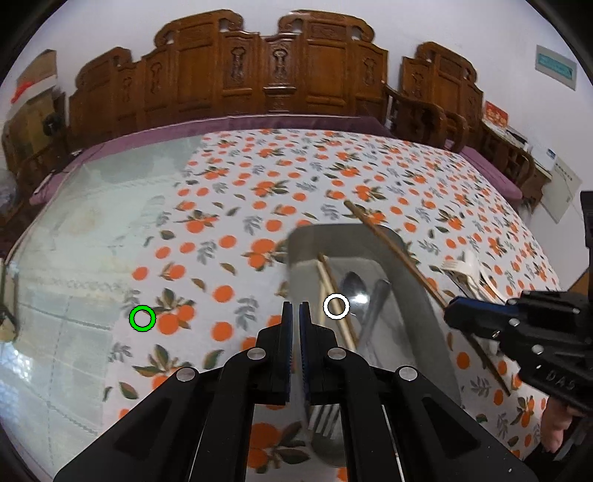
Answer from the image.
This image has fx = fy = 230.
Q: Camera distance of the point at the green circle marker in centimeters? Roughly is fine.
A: 20
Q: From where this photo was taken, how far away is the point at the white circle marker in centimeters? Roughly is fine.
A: 22
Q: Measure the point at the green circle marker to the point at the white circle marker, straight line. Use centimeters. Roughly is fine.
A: 21
